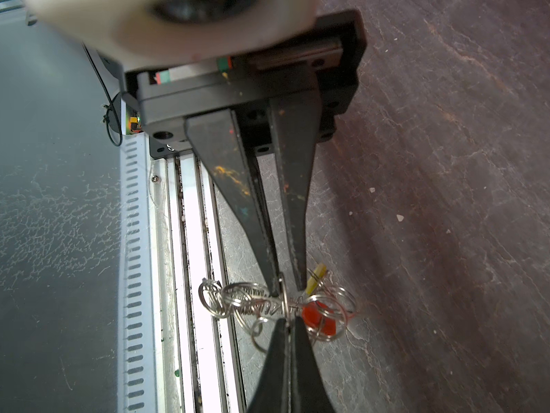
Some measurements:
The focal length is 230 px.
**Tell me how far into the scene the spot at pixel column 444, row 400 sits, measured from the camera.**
240 millimetres

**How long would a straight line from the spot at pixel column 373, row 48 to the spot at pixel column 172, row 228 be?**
412 millimetres

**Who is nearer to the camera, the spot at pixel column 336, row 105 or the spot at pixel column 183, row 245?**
The spot at pixel column 336, row 105

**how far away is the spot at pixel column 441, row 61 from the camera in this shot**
354 millimetres

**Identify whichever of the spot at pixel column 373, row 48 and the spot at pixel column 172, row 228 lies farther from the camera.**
The spot at pixel column 373, row 48

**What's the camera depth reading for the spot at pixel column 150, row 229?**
324 millimetres

